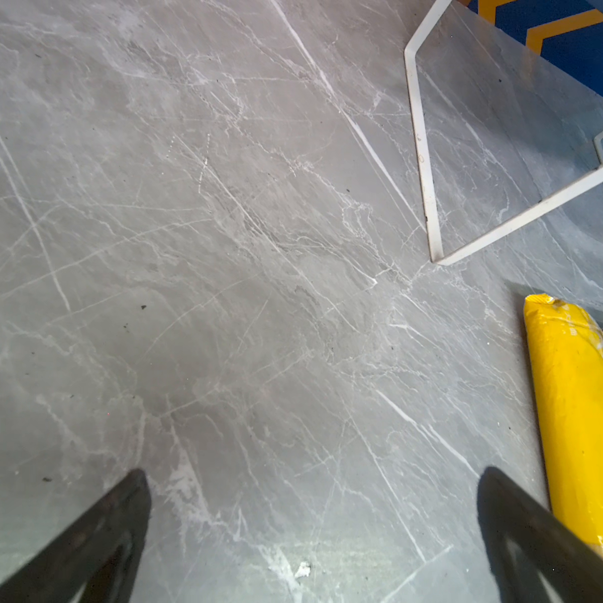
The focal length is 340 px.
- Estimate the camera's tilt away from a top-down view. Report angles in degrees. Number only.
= 27
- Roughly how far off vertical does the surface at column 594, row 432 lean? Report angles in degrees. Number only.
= 79
